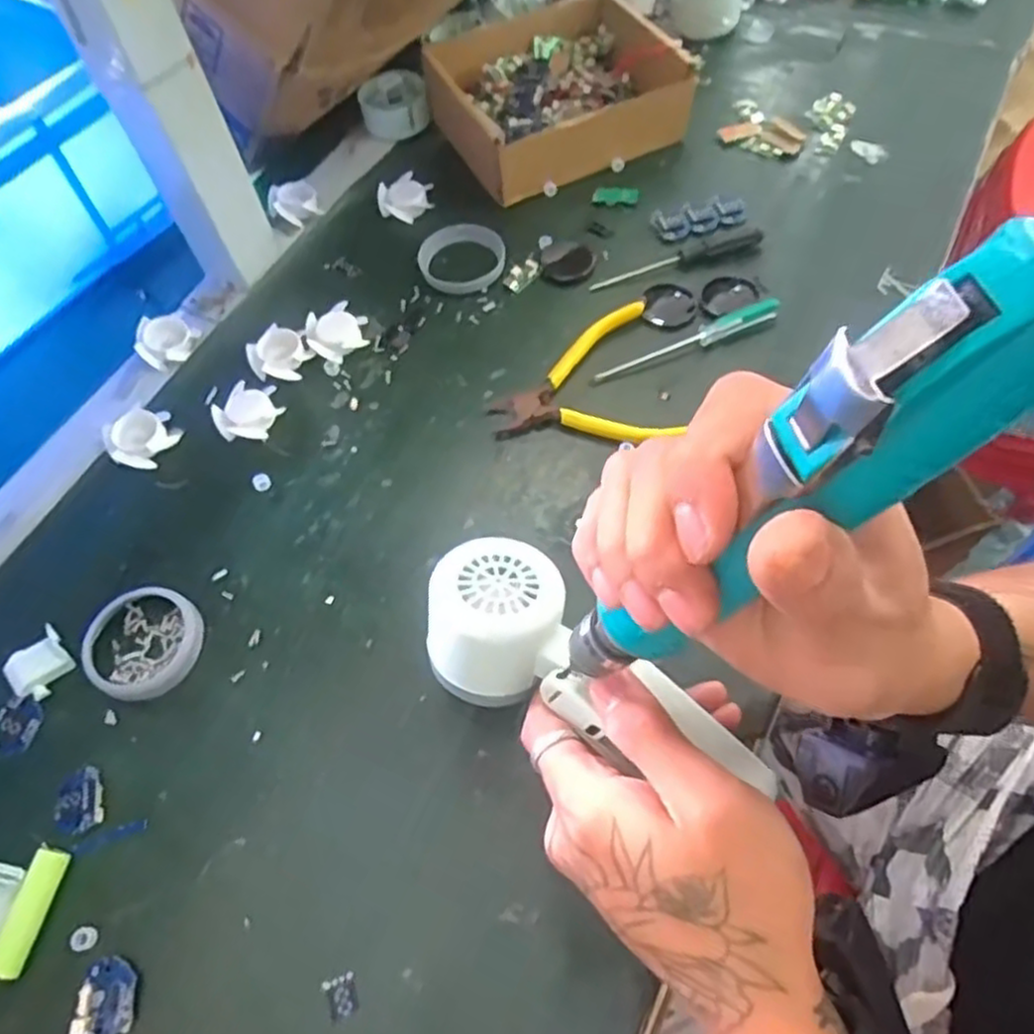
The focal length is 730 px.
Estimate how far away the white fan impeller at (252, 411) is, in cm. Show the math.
Edges: (223, 437), (268, 391)
Real size parallel to the image plane ≈ 3.9 cm
Size in pixels = √((268 - 223)² + (437 - 391)²) = 64 px
Depth = focal length × real size / size in pixels = 730 × 3.9 / 64 = 44.5 cm
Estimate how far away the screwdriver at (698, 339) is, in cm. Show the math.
Edges: (593, 382), (778, 305)
Real size parallel to the image plane ≈ 12.5 cm
Size in pixels = √((778 - 593)² + (382 - 305)²) = 200 px
Depth = focal length × real size / size in pixels = 730 × 12.5 / 200 = 45.6 cm
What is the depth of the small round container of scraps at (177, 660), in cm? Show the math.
Edges: (81, 644), (203, 644)
Real size parallel to the image plane ≈ 6.4 cm
Size in pixels = 203 - 81 = 122 px
Depth = focal length × real size / size in pixels = 730 × 6.4 / 122 = 38.3 cm
